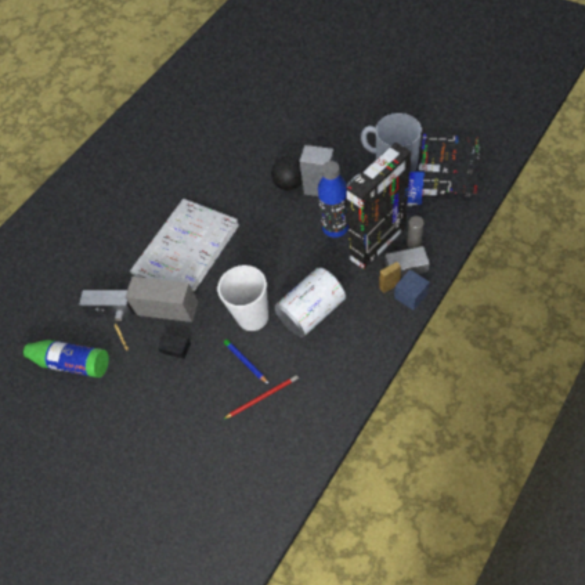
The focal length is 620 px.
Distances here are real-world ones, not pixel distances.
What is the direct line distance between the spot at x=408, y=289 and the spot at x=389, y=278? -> about 0.04m
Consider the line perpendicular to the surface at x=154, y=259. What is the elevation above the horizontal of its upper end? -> about 90°
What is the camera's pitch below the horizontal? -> about 59°
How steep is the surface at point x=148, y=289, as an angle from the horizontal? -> about 0°
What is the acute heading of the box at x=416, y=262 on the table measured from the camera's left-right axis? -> about 10°
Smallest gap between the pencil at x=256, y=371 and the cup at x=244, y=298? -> about 0.03m
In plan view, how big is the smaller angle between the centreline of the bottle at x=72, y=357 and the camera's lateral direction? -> about 14°
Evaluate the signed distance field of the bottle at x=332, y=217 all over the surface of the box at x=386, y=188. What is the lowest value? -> about 0.05m
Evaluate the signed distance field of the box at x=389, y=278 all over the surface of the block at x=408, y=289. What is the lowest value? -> about 0.01m
